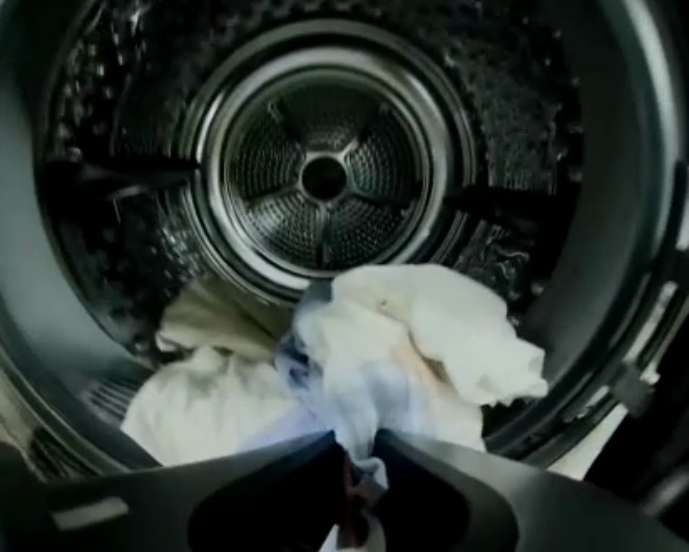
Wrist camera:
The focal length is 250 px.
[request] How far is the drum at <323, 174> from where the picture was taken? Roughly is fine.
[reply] 50 centimeters from the camera.
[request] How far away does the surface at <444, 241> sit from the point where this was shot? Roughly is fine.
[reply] Estimated at 49 centimeters.
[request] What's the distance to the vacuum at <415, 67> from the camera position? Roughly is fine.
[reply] I'd need a view that shows the vacuum, and this one doesn't.
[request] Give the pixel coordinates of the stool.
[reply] This image doesn't seem to have a stool in it.
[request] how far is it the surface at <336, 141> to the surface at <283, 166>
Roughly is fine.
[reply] Roughly 12 centimeters.
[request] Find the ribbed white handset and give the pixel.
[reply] I don't see any ribbed white handset in this image.
